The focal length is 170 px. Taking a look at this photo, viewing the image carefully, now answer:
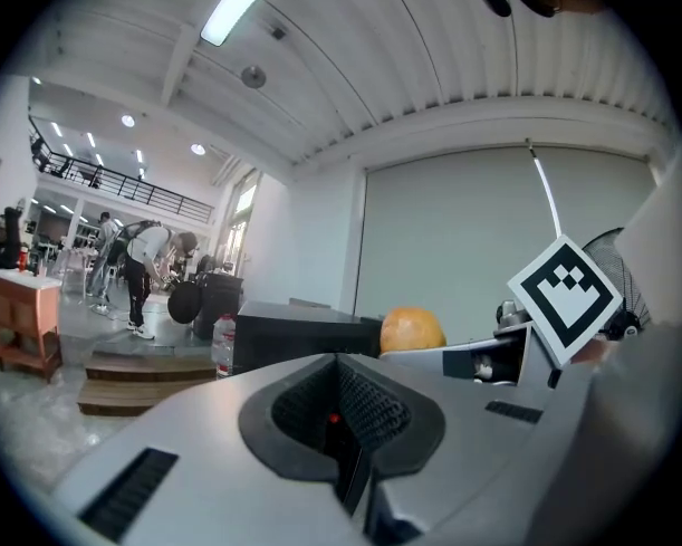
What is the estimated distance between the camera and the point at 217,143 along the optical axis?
4.968ft

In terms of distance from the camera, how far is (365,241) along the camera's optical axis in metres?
1.807

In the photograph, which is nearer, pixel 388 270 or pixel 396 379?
pixel 396 379

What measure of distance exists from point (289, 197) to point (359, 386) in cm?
282.2

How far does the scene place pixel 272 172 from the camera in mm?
2226

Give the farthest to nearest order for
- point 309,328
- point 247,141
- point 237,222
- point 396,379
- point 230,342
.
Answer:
point 237,222, point 247,141, point 230,342, point 309,328, point 396,379

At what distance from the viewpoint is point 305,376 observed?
3.18 inches

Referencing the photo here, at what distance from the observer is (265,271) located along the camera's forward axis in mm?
2490

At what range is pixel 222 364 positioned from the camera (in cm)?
127.3

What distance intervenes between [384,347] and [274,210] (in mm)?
3002

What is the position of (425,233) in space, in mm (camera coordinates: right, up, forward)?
(784, 362, 1452)

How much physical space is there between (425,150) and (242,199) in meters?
5.065

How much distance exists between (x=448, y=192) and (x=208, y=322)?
10.397 feet

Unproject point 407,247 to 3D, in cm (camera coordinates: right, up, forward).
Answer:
(63.4, 24.3, 153.2)

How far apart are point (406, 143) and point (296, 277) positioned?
1984mm

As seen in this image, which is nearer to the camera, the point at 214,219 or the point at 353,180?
the point at 353,180

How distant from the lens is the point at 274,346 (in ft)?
1.155

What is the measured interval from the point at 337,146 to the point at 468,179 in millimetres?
1585

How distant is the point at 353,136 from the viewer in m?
1.766

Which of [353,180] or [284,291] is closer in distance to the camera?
[353,180]

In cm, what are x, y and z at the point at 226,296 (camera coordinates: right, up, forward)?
(-160.1, -32.7, 206.9)

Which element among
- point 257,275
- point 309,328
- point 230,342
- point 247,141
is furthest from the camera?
point 257,275

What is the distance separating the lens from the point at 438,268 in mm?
1346
